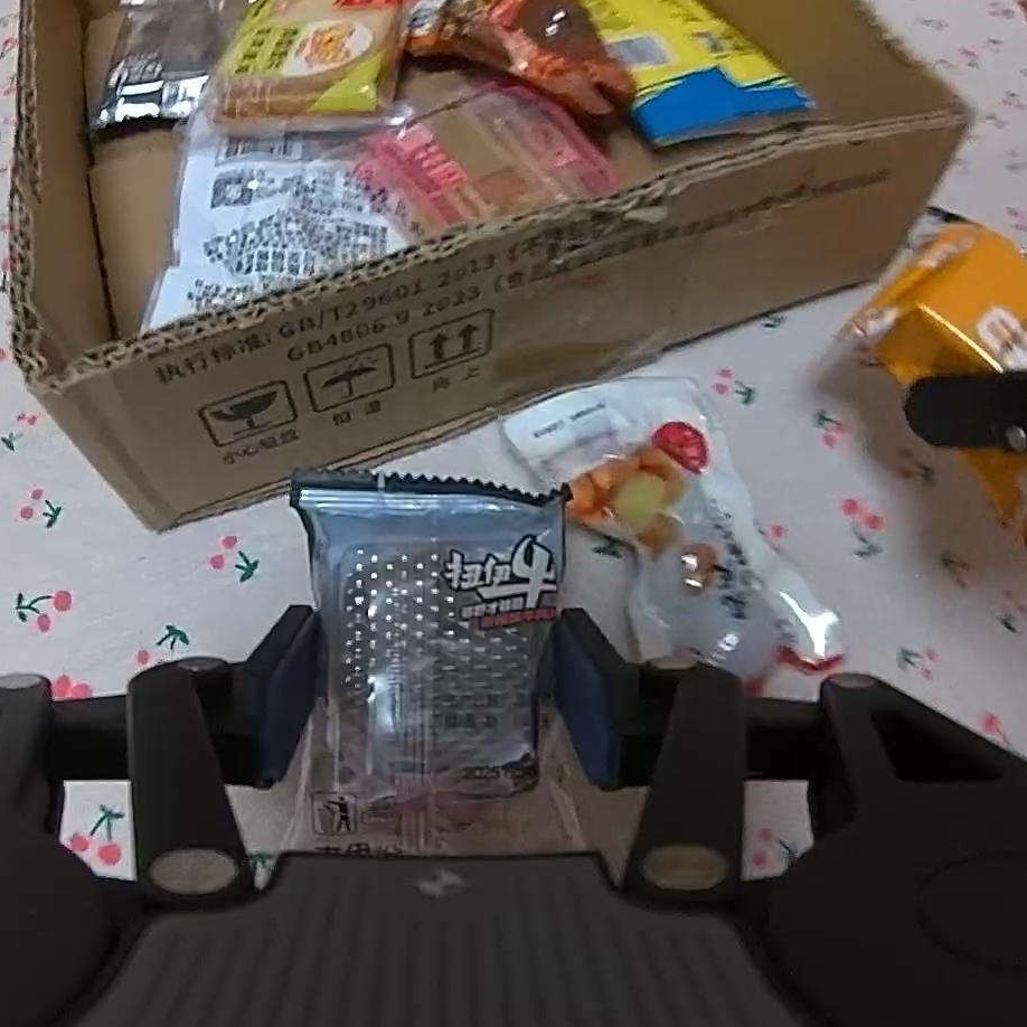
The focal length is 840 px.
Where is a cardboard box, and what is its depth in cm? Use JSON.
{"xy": [472, 338], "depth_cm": 19.0}
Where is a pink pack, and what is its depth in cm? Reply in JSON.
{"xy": [489, 165], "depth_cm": 22.6}
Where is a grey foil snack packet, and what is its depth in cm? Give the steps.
Position in the image: (439, 618)
Endpoints: (424, 477), (445, 803)
Size in pixels = √((445 - 424)² + (803 - 477)²) = 327 px
True size ≈ 6.2 cm
Distance from the camera = focal length · true size / size in pixels = 840 · 6.2 / 327 = 15.9 cm
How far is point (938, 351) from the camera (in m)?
0.170
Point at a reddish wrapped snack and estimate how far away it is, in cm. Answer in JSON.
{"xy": [528, 36], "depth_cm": 25.8}
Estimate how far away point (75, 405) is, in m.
0.152
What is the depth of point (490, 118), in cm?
23.5
